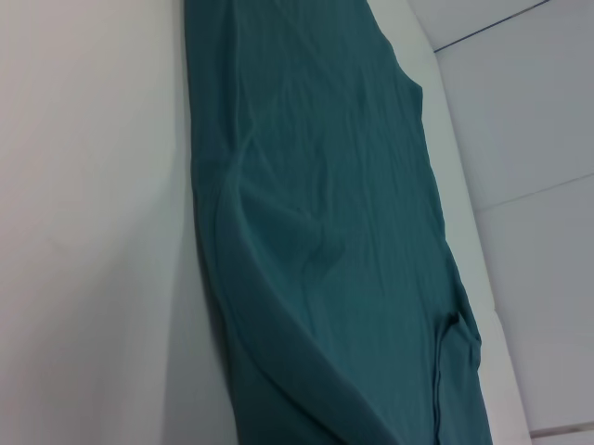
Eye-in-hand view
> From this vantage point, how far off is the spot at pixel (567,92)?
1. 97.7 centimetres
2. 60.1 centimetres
1
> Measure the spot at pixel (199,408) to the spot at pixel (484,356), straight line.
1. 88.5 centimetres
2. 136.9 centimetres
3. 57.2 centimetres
3
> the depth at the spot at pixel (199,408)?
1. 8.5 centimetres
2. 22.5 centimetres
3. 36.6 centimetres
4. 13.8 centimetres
2
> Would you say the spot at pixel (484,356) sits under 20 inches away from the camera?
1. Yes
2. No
2
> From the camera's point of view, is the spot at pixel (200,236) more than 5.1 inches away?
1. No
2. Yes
2
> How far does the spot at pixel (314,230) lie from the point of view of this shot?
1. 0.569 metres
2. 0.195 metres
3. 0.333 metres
3
